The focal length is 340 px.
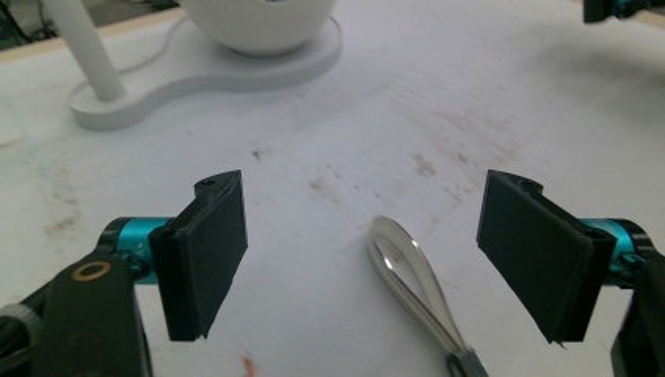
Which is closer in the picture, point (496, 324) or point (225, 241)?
point (225, 241)

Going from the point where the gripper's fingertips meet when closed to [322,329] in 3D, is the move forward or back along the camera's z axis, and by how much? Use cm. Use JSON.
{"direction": "forward", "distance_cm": 4.7}

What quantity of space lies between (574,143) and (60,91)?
414 millimetres

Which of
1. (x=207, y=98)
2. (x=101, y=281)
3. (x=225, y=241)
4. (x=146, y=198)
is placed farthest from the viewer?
(x=207, y=98)

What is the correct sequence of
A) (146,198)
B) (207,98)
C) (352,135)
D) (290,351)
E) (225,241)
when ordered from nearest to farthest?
1. (225,241)
2. (290,351)
3. (146,198)
4. (352,135)
5. (207,98)

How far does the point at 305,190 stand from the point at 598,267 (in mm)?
166

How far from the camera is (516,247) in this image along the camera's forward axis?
3.47 inches

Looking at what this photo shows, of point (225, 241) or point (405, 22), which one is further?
point (405, 22)

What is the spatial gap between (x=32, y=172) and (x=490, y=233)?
0.272 m

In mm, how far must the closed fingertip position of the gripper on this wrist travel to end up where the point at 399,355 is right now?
82

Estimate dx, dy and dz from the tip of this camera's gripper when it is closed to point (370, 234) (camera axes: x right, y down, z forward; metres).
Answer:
(0.012, 0.019, 0.083)

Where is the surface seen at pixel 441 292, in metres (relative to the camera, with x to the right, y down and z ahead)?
(0.055, 0.053, 0.173)

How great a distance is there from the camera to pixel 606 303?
0.571ft

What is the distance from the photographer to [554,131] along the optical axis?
26.8 cm

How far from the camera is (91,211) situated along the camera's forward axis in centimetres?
20.1

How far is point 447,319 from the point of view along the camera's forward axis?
0.531 feet

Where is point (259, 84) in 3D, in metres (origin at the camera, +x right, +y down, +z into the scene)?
(-0.061, -0.088, 0.285)

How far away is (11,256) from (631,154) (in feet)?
1.331

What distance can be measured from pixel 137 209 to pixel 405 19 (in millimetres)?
351

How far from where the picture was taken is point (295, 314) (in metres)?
0.165

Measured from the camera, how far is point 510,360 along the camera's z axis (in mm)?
154

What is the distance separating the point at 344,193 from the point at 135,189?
0.132 m

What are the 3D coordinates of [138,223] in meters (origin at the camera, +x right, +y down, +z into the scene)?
(-0.047, 0.008, 0.082)

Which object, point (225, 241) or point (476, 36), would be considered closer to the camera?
point (225, 241)

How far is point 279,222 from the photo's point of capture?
20.0 centimetres

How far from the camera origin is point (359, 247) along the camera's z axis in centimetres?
19.1

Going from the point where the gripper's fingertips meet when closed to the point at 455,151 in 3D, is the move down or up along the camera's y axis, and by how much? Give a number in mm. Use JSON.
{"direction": "up", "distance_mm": 34}
